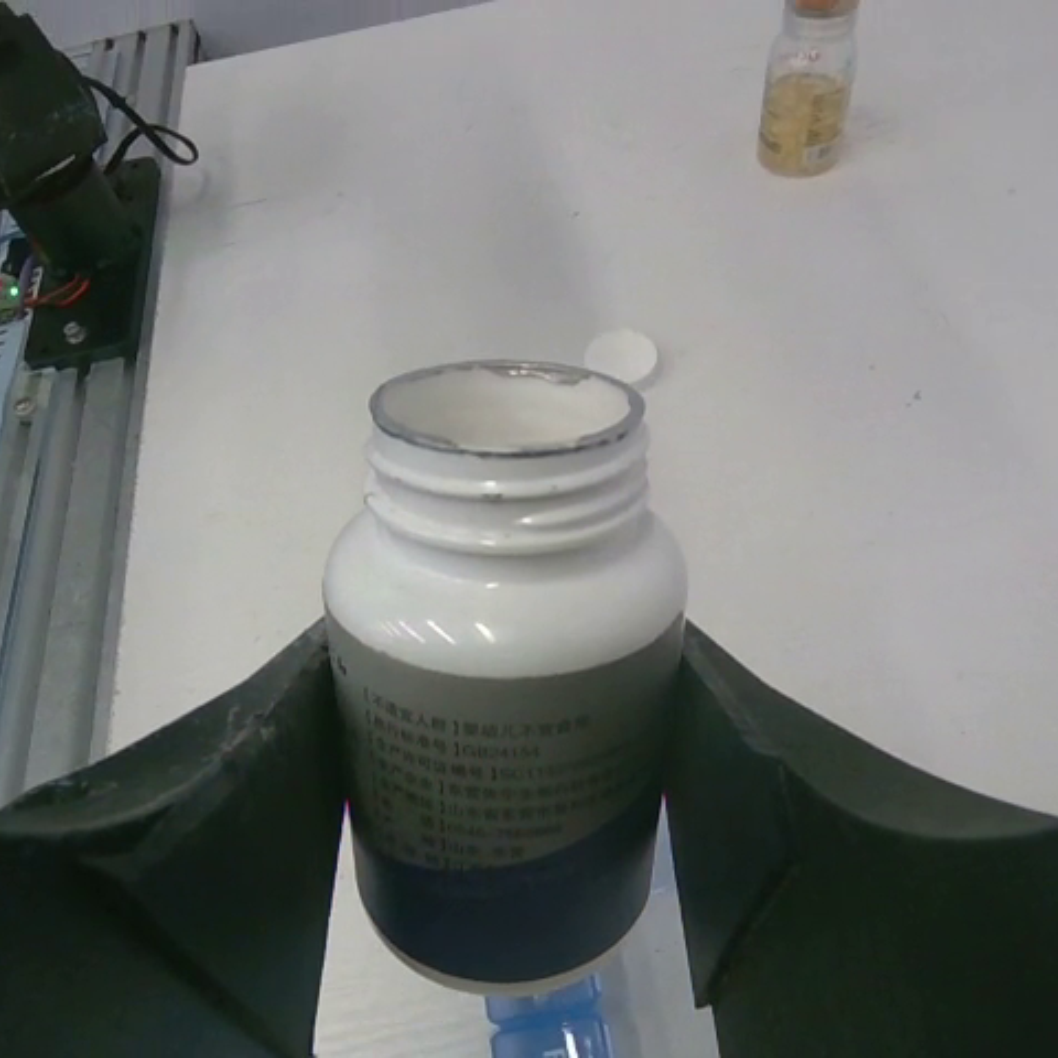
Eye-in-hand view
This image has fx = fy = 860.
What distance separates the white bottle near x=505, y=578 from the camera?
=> 10.2 centimeters
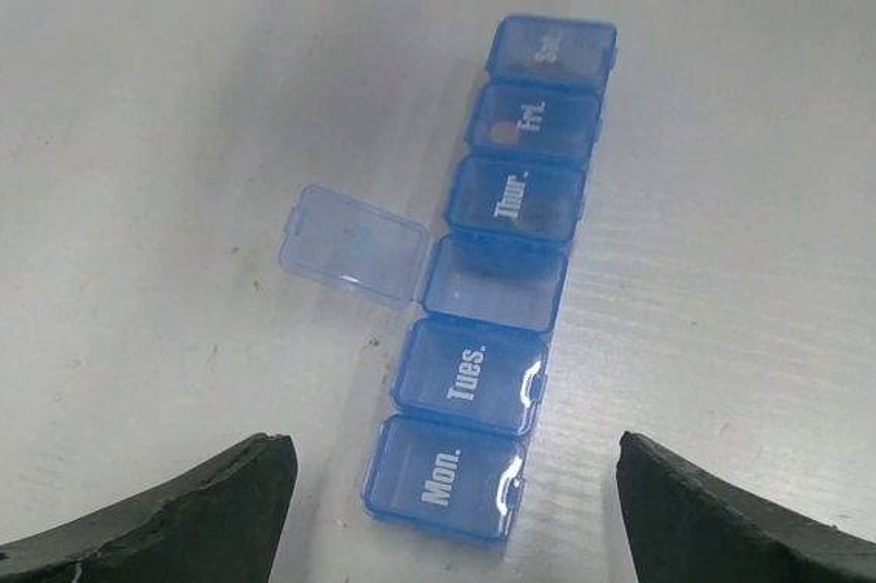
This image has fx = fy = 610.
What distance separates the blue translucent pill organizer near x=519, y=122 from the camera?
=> 18.7 centimeters
